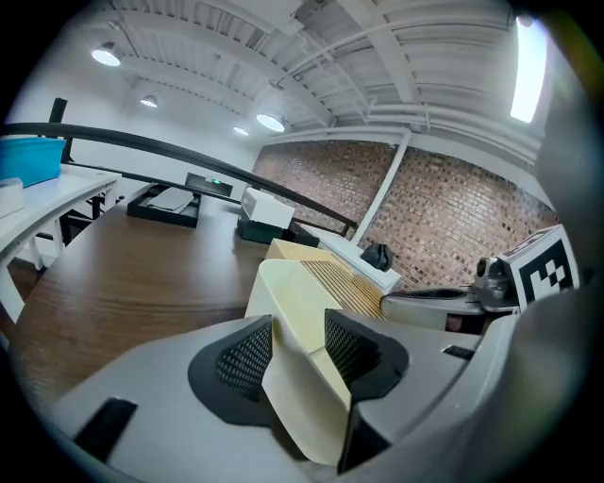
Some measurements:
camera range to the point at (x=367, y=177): 2.076 m
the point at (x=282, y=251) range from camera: 0.348 m
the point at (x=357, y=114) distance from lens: 2.240 m
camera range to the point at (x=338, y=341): 0.094 m
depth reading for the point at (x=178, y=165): 3.796 m
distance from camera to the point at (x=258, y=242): 0.516 m
